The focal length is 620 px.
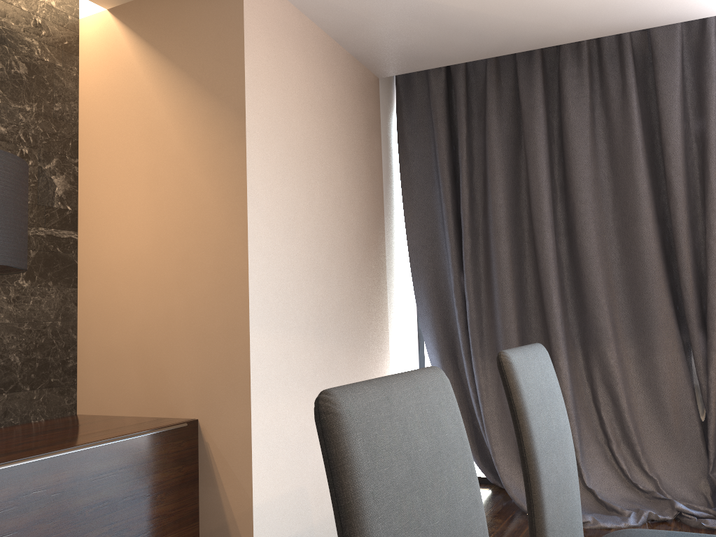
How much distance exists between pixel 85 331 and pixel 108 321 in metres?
0.15

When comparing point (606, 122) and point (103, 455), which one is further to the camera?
point (606, 122)

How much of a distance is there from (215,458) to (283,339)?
0.52m

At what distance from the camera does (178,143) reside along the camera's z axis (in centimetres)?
265

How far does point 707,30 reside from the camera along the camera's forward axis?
3.13 meters

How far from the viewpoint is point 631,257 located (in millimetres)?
3286

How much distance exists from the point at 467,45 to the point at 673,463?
8.23ft

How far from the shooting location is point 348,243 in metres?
3.21

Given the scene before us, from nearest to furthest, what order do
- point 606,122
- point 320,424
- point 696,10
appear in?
point 320,424, point 696,10, point 606,122

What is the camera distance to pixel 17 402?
2.65 m

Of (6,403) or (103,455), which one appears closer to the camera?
(103,455)

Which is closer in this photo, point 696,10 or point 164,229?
point 164,229

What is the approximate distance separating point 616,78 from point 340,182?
1690 mm

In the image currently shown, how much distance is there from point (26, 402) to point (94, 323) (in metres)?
0.40

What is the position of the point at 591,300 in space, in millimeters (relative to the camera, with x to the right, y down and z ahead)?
(1299, 180, 3314)

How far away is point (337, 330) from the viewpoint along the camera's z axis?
304cm

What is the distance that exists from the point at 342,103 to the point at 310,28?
42 centimetres

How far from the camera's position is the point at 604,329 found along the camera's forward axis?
10.7ft

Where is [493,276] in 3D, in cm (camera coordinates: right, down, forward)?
(79, 5, 352)

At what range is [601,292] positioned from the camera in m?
3.30

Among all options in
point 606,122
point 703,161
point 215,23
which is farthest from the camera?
point 606,122

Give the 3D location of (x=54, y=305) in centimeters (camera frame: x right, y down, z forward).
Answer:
(-130, 16, 282)

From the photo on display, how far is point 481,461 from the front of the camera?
3601mm
